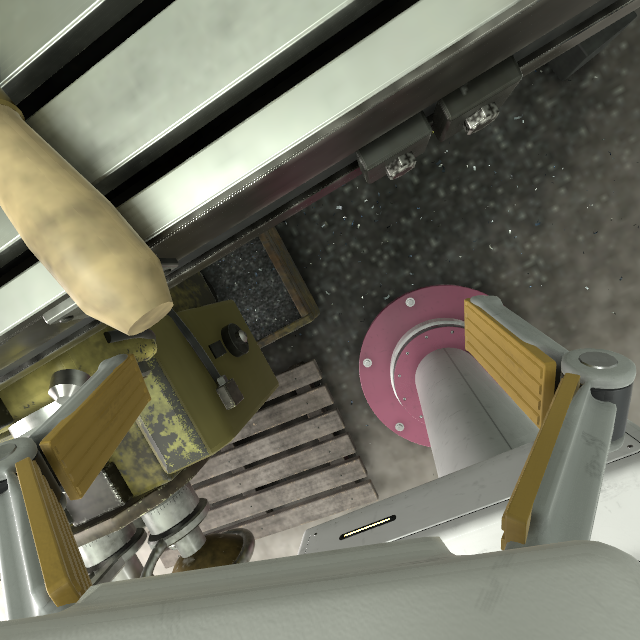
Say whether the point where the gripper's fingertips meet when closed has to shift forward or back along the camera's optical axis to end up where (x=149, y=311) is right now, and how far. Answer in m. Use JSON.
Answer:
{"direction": "back", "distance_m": 0.038}

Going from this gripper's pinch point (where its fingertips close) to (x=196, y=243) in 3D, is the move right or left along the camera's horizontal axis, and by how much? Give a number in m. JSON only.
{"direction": "left", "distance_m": 0.050}

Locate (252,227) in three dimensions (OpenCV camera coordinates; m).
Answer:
(-0.037, -0.051, 0.213)

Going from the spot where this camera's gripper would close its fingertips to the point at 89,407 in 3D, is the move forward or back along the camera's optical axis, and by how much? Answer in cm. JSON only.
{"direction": "back", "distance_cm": 3.7}

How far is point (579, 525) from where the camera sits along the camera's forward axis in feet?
0.237

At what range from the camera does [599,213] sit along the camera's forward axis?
1.015 metres

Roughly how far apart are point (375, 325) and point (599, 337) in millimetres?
612

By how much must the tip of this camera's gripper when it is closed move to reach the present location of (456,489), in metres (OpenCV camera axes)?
(0.124, 0.131, 0.156)

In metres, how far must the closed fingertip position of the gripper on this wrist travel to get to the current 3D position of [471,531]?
0.217

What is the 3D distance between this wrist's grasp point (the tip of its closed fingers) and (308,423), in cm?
103.8

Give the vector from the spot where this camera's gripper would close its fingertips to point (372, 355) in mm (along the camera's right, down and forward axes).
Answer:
(162, 91, 954)

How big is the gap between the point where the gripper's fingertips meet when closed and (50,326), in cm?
12.5

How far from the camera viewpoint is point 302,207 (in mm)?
219

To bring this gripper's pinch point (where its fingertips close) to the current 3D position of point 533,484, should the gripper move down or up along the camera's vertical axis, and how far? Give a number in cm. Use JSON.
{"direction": "down", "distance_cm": 1.9}

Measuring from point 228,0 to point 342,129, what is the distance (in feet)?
0.196

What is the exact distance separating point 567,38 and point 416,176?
3.132ft

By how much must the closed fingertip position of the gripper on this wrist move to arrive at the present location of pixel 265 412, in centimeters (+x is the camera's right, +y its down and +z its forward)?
(-15.9, 27.1, 101.1)

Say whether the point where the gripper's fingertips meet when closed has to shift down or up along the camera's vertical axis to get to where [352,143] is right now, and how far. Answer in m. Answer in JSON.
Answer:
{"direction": "up", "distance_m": 0.086}

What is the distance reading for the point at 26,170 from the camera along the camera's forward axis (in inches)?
5.05

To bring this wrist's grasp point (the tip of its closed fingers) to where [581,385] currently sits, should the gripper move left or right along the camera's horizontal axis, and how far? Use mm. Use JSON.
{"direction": "right", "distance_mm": 79}
